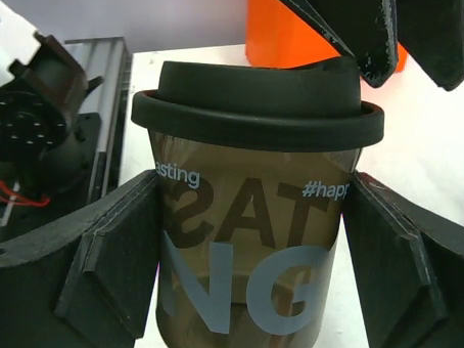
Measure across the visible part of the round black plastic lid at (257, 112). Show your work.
True size ≈ 2.2 cm
Edges: (256, 68), (258, 148)
Size in pixels = √((258 − 256)² + (148 − 68)²) = 80 px
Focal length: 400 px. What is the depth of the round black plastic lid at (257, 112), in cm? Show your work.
Depth = focal length × true size / size in pixels = 400 × 2.2 / 80 = 11.0 cm
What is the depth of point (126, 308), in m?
0.11
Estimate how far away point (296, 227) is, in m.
0.12
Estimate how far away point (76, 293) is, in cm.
8.1
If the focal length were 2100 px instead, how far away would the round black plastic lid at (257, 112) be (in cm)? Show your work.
Depth = focal length × true size / size in pixels = 2100 × 2.2 / 80 = 57.8 cm
